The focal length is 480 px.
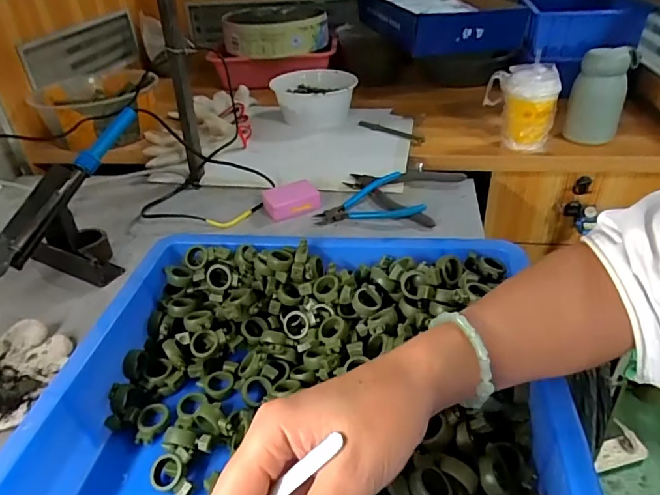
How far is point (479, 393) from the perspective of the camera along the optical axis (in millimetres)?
280

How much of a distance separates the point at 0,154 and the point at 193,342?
2.624ft

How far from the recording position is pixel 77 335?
519mm

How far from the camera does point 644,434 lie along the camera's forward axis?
1145mm

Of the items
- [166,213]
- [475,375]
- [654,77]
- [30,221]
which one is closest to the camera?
[475,375]

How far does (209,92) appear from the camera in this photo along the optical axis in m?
1.138

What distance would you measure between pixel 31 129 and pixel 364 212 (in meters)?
0.717

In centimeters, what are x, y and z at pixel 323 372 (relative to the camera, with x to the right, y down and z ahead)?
(-0.5, 10.7, 40.8)

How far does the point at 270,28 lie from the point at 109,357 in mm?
902

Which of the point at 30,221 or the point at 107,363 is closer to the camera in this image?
the point at 107,363

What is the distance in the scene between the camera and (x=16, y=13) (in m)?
0.915

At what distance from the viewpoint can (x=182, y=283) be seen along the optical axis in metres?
0.475

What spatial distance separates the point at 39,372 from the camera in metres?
0.466

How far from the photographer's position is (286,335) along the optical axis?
0.439 metres

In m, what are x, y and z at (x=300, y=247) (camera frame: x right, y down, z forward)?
(-0.028, 0.000, 0.464)

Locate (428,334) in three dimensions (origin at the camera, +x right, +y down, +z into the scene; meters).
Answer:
(0.058, 0.051, 0.280)

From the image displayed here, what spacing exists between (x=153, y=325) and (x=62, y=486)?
0.148 m

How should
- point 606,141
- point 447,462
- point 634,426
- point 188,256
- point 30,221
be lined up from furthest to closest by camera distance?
point 634,426 > point 606,141 > point 30,221 > point 188,256 > point 447,462

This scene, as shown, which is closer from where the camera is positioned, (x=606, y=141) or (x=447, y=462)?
(x=447, y=462)

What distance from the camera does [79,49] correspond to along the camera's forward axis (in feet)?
3.859

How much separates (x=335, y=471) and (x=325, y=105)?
2.530ft

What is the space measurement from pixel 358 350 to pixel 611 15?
861 millimetres

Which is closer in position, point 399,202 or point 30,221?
point 30,221
